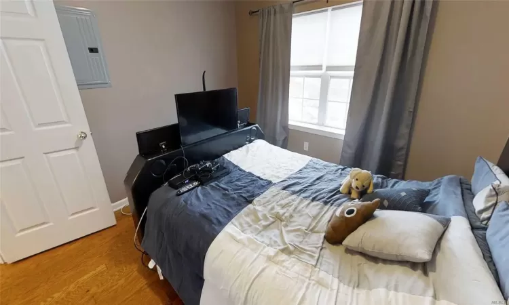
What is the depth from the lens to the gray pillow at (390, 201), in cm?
116.6
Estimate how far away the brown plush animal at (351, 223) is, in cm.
99.6
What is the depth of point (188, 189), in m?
1.447
